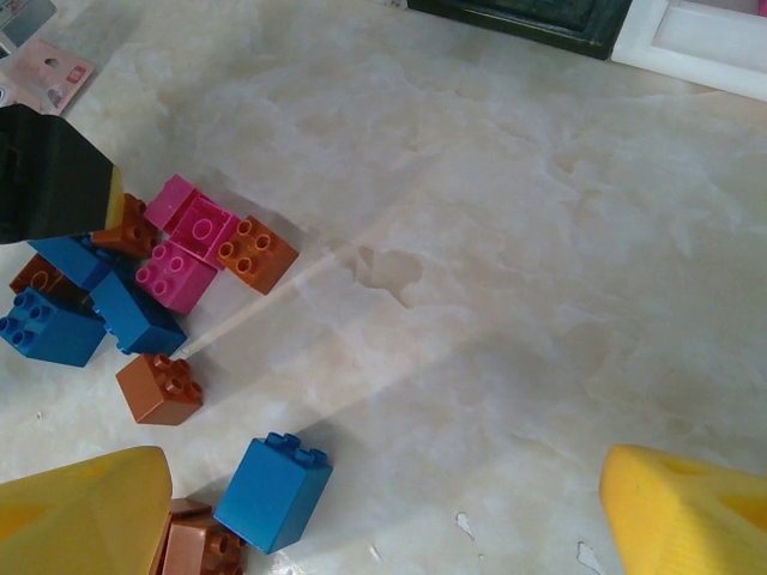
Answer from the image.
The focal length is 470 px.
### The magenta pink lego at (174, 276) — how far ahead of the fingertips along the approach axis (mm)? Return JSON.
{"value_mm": 179}

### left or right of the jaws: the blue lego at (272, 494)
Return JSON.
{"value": "left"}

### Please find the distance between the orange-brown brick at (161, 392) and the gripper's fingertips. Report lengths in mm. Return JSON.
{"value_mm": 182}

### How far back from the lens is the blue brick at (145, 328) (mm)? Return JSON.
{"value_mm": 249}

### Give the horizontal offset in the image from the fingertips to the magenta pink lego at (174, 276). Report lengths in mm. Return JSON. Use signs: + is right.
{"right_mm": -120}

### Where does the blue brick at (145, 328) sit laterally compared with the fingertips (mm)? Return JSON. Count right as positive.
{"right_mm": -127}

